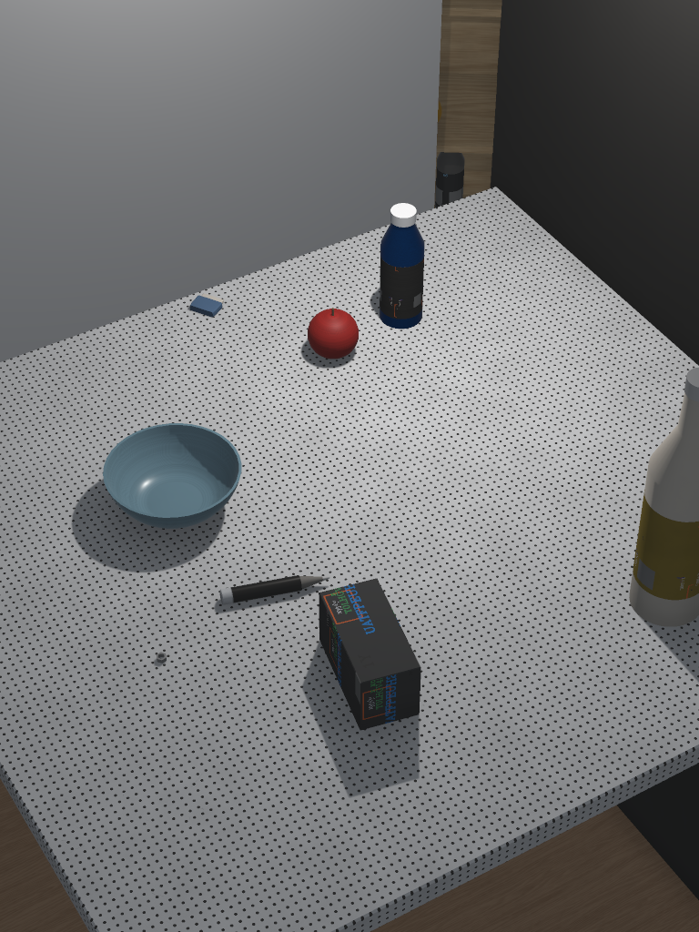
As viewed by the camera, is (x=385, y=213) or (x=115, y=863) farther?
(x=385, y=213)

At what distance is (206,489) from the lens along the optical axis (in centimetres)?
210.8

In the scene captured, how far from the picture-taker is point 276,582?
6.526 ft

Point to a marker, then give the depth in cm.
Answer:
[268, 588], 198.6 cm

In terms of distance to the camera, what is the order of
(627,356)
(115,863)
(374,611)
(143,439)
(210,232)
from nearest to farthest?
(115,863), (374,611), (143,439), (627,356), (210,232)

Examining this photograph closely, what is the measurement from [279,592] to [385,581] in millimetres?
112

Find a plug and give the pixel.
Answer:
(207, 305)

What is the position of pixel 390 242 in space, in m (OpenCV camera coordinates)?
(0.047, -0.260, 2.247)

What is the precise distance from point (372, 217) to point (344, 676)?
0.99 meters

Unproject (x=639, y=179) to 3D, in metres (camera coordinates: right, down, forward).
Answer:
(0.337, -0.333, 2.241)

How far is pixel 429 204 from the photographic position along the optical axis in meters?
2.74

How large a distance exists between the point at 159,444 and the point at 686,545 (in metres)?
0.60

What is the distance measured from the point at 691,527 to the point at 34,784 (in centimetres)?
67.5

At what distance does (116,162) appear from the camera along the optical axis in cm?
240.8

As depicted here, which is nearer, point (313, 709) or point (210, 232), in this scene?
point (313, 709)

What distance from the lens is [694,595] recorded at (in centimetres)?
194.5

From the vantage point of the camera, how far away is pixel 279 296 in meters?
2.37

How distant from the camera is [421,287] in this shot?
7.533ft

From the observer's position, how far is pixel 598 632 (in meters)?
1.96
